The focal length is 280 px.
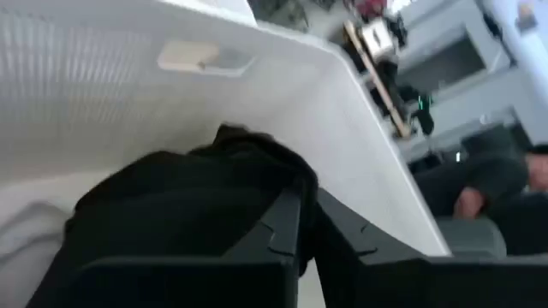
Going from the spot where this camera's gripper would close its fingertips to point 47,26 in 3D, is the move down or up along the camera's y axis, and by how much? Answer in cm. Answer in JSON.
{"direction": "up", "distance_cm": 8.1}

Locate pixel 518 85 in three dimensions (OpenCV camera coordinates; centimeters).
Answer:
(280.9, -80.0, 317.1)

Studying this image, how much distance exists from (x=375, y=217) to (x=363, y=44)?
3.200m

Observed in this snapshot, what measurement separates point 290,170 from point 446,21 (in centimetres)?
425.0

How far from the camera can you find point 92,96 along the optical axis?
185 mm

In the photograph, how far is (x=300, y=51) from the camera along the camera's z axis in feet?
0.795

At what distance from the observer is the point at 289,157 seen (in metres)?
0.111

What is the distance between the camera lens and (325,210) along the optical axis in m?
0.082

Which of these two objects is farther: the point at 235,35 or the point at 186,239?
the point at 235,35

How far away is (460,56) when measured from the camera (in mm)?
3372

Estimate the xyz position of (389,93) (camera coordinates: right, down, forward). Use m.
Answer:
(1.244, -0.664, 3.023)

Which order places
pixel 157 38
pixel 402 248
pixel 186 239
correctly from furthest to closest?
pixel 157 38
pixel 186 239
pixel 402 248

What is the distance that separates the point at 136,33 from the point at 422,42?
4.122 metres

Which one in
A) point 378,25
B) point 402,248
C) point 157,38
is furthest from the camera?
point 378,25

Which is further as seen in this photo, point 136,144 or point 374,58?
point 374,58

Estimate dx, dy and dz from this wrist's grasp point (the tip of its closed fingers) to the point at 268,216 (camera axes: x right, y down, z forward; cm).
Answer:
(-1.2, -0.1, -3.3)

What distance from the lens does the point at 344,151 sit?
0.268 meters

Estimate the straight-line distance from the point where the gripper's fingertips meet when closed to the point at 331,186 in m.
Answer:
0.175

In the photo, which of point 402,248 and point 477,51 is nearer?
point 402,248

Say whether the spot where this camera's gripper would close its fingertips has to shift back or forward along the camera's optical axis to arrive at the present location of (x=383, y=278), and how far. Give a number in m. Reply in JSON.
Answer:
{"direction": "back", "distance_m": 0.060}

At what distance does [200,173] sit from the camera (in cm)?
12.4

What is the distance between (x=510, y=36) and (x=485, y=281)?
4.344 m

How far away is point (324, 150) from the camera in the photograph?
11.05 inches

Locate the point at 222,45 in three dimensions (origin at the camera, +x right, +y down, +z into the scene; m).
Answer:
(-0.038, -0.078, 0.198)

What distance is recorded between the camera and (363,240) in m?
0.064

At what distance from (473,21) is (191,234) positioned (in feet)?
14.157
